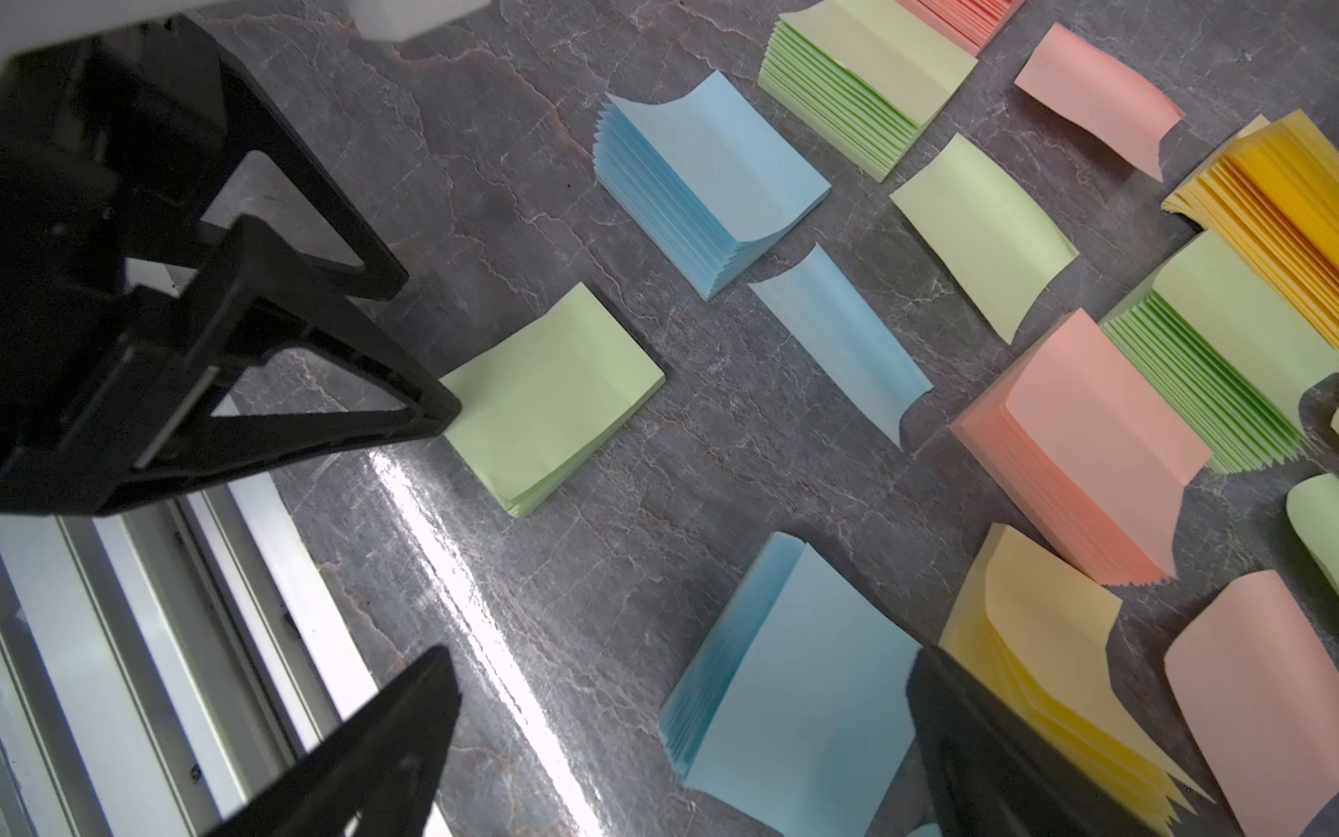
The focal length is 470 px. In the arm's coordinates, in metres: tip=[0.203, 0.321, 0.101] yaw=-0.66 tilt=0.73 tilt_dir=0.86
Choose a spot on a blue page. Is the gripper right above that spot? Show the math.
Blue page: pixel (811, 298)
Going straight down, the gripper lands at: (671, 611)
Offset right in the picture ≈ 0.062 m
Offset up in the picture ≈ 0.125 m
Picture right, in the arm's axes = (cos(yaw), sin(yaw)) = (cos(-0.66), sin(-0.66)) = (0.790, -0.613)
Picture up, in the arm's axes = (-sin(yaw), cos(yaw)) = (0.613, 0.790)
Move = offset right × picture right + offset up × picture up = 0.062 × (0.790, -0.613) + 0.125 × (0.613, 0.790) = (0.126, 0.061) m
Target = tip + move = (0.203, 0.321) + (0.126, 0.061) = (0.329, 0.382) m
Length of the move = √(0.126² + 0.061²) = 0.140 m
Lined up (within 0.02 m)? 0.140 ≥ 0.02, so no
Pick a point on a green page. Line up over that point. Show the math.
Green page: pixel (997, 239)
Going straight down, the gripper lands at: (671, 611)
Offset right in the picture ≈ 0.153 m
Offset up in the picture ≈ 0.157 m
Picture right, in the arm's axes = (cos(yaw), sin(yaw)) = (cos(-0.66), sin(-0.66)) = (0.790, -0.613)
Picture up, in the arm's axes = (-sin(yaw), cos(yaw)) = (0.613, 0.790)
Move = offset right × picture right + offset up × picture up = 0.153 × (0.790, -0.613) + 0.157 × (0.613, 0.790) = (0.217, 0.030) m
Target = tip + move = (0.203, 0.321) + (0.217, 0.030) = (0.420, 0.351) m
Length of the move = √(0.217² + 0.030²) = 0.219 m
Lined up to begin with (within 0.02 m)? 0.219 ≥ 0.02, so no
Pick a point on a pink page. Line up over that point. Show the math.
Pink page: pixel (1071, 77)
Going straight down, the gripper lands at: (671, 611)
Offset right in the picture ≈ 0.206 m
Offset up in the picture ≈ 0.247 m
Picture right, in the arm's axes = (cos(yaw), sin(yaw)) = (cos(-0.66), sin(-0.66)) = (0.790, -0.613)
Picture up, in the arm's axes = (-sin(yaw), cos(yaw)) = (0.613, 0.790)
Move = offset right × picture right + offset up × picture up = 0.206 × (0.790, -0.613) + 0.247 × (0.613, 0.790) = (0.314, 0.069) m
Target = tip + move = (0.203, 0.321) + (0.314, 0.069) = (0.517, 0.390) m
Length of the move = √(0.314² + 0.069²) = 0.321 m
Lined up to begin with (within 0.02 m)? 0.321 ≥ 0.02, so no
